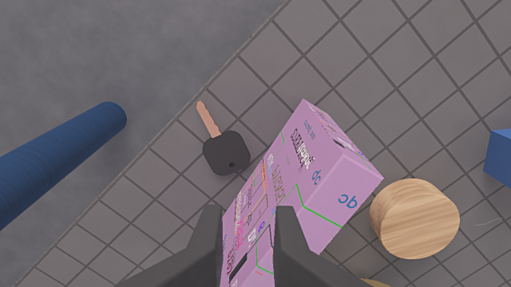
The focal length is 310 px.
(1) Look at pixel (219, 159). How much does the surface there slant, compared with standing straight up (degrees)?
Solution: 90
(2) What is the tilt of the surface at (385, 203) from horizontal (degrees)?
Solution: 90
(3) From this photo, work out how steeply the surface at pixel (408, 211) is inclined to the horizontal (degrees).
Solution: 0
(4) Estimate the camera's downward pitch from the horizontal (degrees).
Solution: 69
